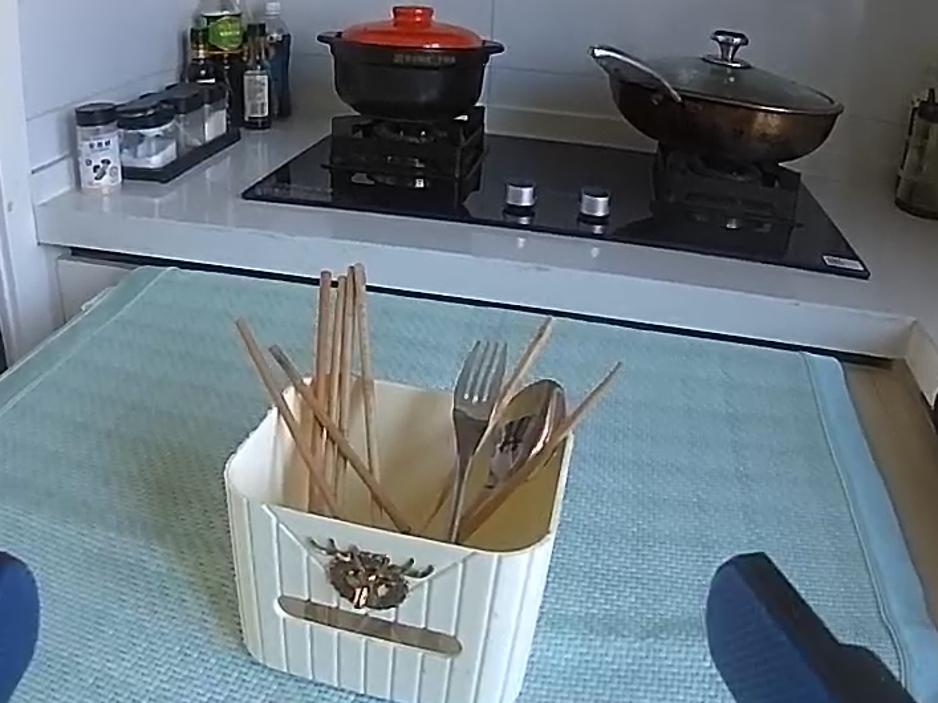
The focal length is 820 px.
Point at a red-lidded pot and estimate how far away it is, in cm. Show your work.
Position in the image: (407, 64)
Edge pixels: (333, 63), (486, 63)
Size in the image = 486 - 333 = 153 px
Actual size ≈ 20.1 cm
Distance = focal length * actual size / size in the image = 820 * 20.1 / 153 = 107.7 cm
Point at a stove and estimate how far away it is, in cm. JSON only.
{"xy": [451, 171], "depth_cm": 104.5}
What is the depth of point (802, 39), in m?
1.124
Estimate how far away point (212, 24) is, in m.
1.236
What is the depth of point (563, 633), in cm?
45.1
